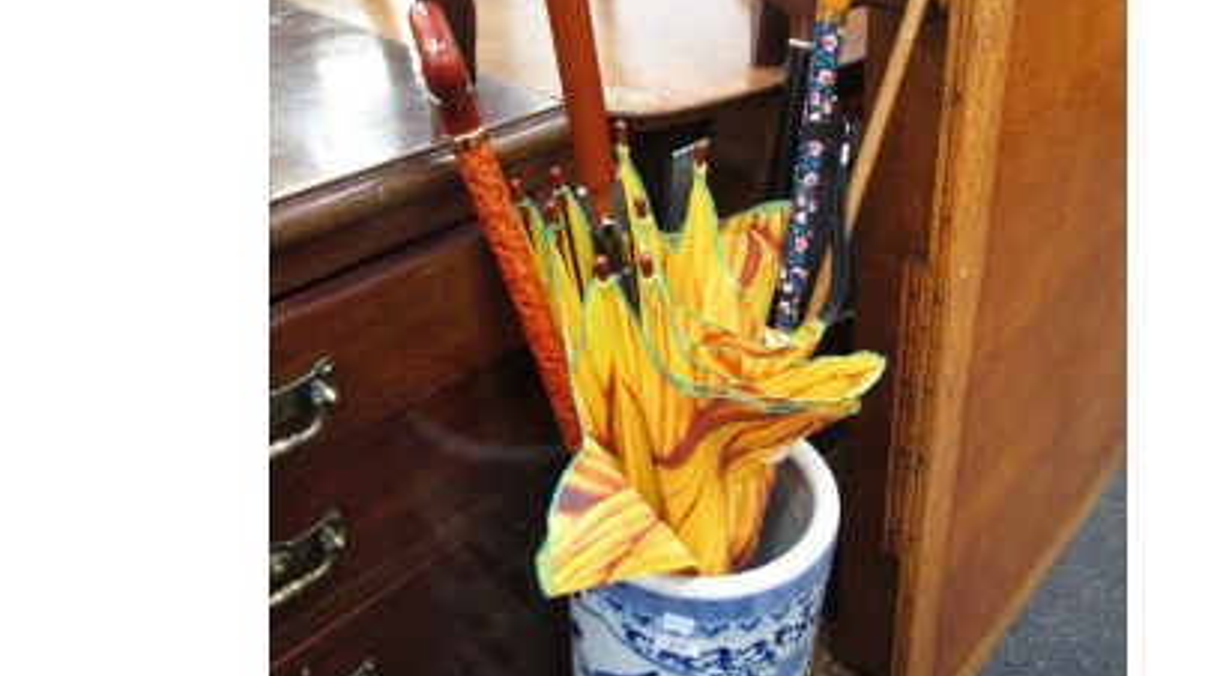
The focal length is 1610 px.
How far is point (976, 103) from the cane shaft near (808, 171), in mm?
roughly 168 millimeters
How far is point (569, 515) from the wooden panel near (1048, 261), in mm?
roughly 716 millimeters
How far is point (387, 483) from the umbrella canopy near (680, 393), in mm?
roughly 285 millimeters
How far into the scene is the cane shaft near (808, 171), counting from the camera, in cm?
Its depth is about 146.3 centimeters.
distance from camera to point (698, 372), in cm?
Roughly 135.3 centimeters from the viewpoint.
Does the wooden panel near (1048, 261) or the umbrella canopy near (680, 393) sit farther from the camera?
The wooden panel is deeper.
